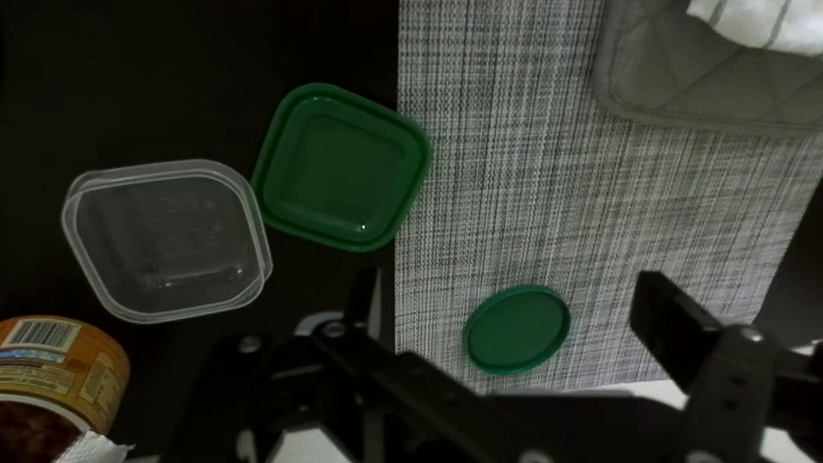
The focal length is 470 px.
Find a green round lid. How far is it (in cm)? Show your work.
Pixel: (515, 330)
Edge pixels: (471, 359), (561, 299)
Size in pixels = √((561 - 471)² + (359 - 299)²) = 108 px
True size ≈ 8.5 cm
Depth = focal length · true size / size in pixels = 470 · 8.5 / 108 = 37.0 cm
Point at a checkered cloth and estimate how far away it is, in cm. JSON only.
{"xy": [575, 197], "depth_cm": 32.0}
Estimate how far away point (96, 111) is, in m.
0.233
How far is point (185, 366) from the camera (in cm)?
32.5
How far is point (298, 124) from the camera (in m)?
0.251
